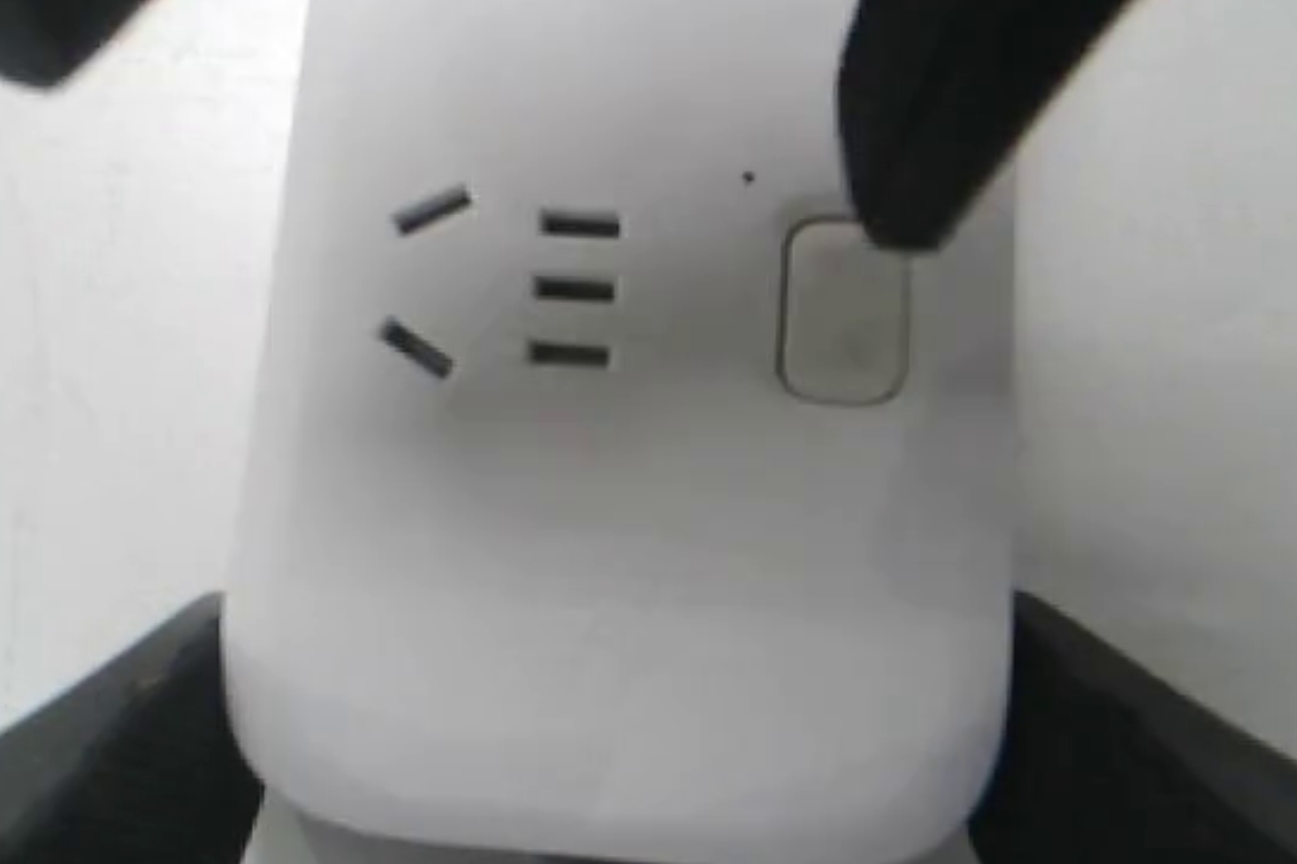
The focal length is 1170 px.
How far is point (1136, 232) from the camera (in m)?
0.14
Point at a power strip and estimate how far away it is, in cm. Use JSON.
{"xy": [622, 567], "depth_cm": 10.1}
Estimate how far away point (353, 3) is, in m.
0.11
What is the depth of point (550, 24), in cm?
11.1
